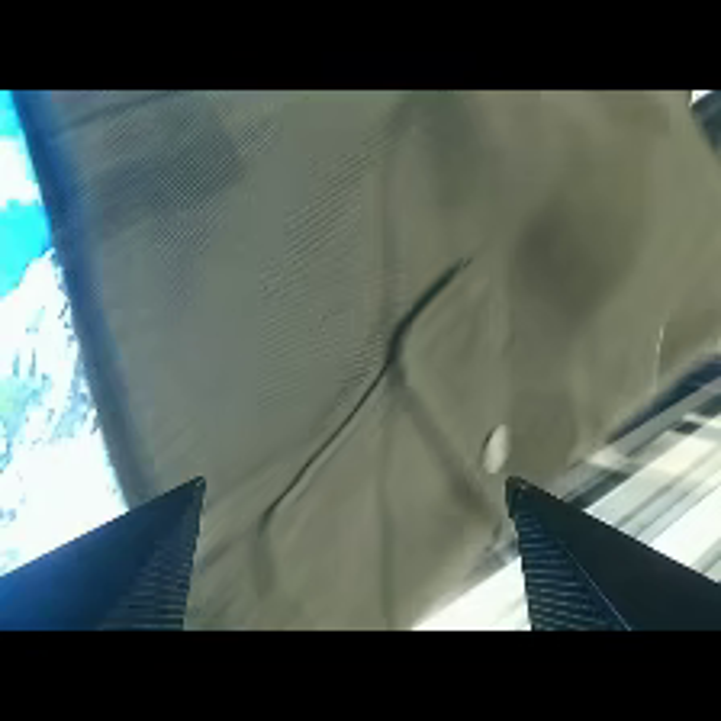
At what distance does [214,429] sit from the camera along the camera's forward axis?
0.927ft

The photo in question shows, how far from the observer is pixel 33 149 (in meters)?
0.228

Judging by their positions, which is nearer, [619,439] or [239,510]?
[239,510]

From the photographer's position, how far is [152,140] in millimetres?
250

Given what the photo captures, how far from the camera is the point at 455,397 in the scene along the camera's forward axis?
366 millimetres

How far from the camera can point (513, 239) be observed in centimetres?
37.3

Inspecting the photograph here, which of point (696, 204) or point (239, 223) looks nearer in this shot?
point (239, 223)

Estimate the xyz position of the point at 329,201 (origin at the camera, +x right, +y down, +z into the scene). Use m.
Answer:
(-0.002, -0.066, 0.299)

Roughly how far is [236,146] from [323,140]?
0.039 metres

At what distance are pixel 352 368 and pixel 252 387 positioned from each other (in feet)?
0.161

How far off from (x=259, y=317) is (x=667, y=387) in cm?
31.9

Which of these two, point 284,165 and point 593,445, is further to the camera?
point 593,445

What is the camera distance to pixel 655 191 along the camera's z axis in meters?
0.445

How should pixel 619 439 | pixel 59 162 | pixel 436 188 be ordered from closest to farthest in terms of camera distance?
pixel 59 162, pixel 436 188, pixel 619 439

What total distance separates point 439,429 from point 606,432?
0.478ft

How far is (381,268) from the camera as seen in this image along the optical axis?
32.2 centimetres

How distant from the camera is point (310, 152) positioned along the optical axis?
0.950ft

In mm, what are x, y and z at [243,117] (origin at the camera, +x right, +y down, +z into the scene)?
(-32, -89, 269)

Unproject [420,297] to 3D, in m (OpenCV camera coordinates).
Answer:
(0.037, -0.033, 0.339)

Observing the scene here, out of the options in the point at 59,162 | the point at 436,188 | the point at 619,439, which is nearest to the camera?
the point at 59,162

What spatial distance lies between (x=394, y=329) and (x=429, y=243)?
1.64 inches

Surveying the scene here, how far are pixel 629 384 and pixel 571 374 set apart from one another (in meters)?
0.062

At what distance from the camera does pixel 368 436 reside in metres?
0.334
